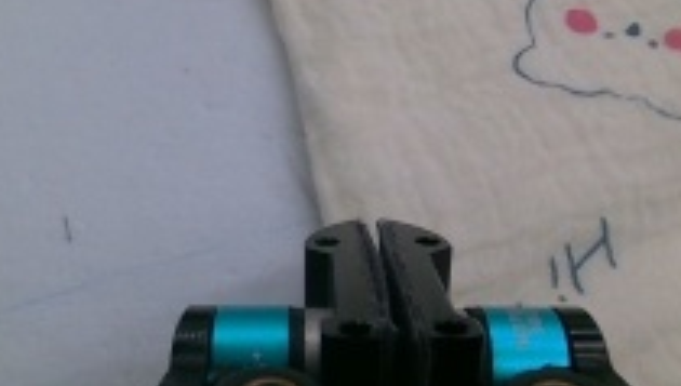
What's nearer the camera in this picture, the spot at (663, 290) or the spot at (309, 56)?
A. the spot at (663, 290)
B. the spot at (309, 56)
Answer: A. the spot at (663, 290)
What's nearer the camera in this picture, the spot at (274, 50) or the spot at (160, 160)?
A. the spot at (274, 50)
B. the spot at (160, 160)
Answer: B. the spot at (160, 160)
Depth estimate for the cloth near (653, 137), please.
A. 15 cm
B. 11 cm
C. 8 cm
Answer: A. 15 cm
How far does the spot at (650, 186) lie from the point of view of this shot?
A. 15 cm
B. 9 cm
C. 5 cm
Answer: A. 15 cm
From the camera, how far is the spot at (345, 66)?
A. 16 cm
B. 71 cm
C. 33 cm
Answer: A. 16 cm
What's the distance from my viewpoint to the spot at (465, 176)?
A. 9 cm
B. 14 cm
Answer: B. 14 cm
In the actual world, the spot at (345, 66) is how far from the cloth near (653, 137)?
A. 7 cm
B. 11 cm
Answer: A. 7 cm
